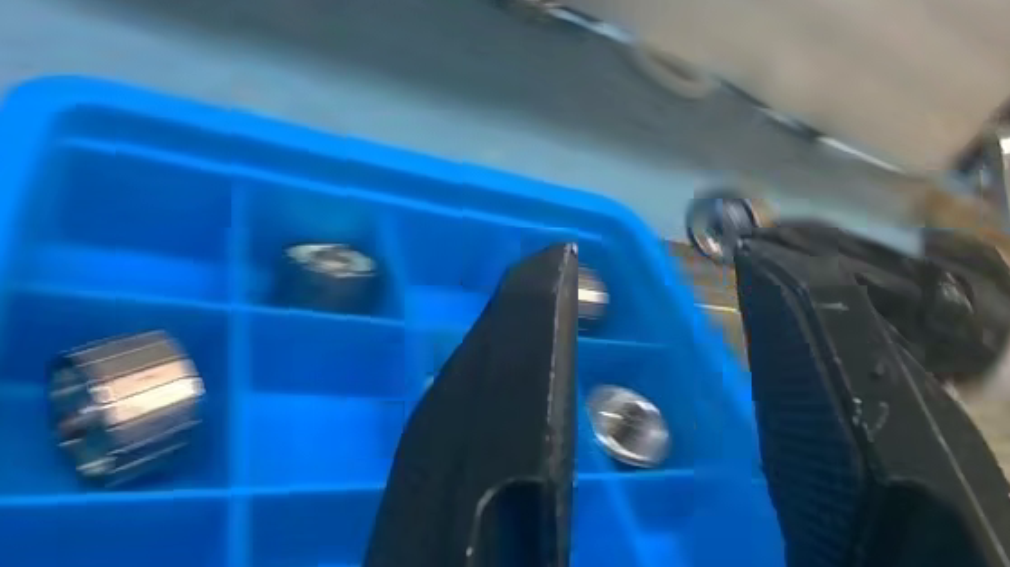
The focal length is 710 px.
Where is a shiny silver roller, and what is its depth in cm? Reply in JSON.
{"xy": [127, 396], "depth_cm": 15.8}
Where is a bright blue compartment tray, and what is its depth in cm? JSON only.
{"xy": [150, 208], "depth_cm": 21.2}
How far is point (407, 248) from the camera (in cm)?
26.2
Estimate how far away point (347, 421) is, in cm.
20.9
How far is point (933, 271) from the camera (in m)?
0.26
